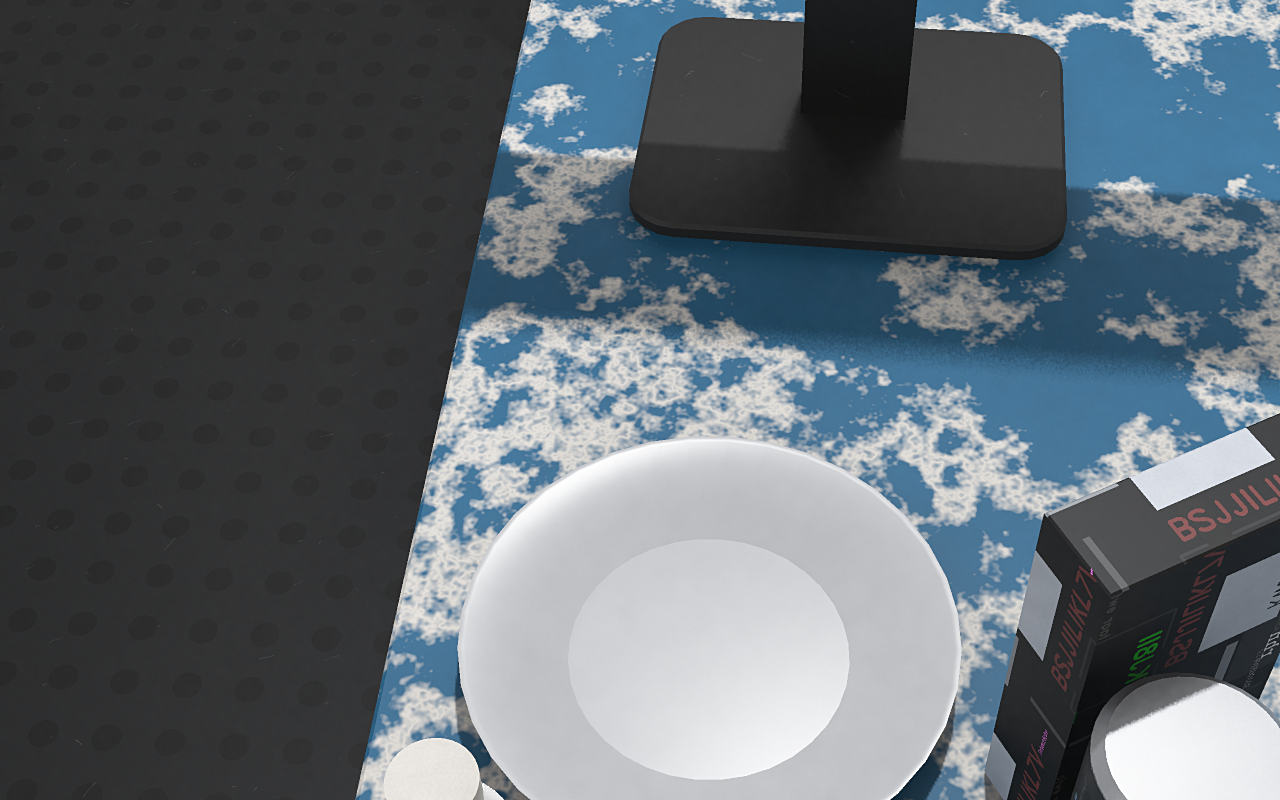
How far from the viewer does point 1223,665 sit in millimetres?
620

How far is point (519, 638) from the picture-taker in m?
0.723

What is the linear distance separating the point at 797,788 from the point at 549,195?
36.3 cm

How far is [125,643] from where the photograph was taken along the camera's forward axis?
1.501 meters

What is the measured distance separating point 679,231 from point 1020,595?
259mm

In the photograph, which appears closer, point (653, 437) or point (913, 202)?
point (653, 437)

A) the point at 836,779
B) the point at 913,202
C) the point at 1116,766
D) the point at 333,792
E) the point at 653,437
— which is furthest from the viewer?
the point at 333,792

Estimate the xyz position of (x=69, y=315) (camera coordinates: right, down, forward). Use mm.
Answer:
(-568, -84, 1755)

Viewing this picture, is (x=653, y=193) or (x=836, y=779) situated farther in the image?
(x=653, y=193)

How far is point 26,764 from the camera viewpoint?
1.429 meters

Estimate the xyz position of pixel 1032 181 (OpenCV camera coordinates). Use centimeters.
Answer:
(19.9, -11.1, 89.1)

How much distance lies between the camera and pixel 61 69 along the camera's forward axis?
2007 mm

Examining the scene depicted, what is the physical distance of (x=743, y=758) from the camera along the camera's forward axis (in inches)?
27.26

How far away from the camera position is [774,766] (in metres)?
0.690

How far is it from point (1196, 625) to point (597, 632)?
0.252m

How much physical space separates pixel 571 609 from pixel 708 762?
0.299 feet

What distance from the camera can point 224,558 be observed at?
1555 millimetres
